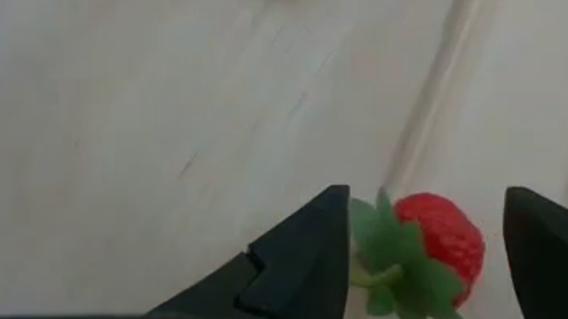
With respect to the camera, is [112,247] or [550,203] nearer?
[550,203]

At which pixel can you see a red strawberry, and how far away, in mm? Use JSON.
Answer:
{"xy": [441, 246], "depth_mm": 121}

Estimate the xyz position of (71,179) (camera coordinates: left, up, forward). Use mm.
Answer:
(53, -4, 147)

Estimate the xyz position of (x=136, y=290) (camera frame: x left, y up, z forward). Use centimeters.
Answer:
(3.5, -3.2, 14.0)

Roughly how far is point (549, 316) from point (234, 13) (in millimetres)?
123

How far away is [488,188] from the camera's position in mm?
155

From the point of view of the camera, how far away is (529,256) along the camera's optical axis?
86 millimetres

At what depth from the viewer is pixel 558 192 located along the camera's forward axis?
0.515ft

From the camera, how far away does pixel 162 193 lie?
14.7 cm

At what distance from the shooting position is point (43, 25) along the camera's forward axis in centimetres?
15.7

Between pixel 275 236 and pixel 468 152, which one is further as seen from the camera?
pixel 468 152

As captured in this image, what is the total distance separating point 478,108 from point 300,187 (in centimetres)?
6.3

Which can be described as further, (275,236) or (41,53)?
(41,53)

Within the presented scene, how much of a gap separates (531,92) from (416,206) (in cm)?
7.1

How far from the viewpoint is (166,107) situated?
15.4 cm

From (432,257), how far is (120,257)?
0.252 ft

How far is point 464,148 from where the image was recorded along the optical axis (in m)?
0.16

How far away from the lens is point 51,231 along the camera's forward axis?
0.14m
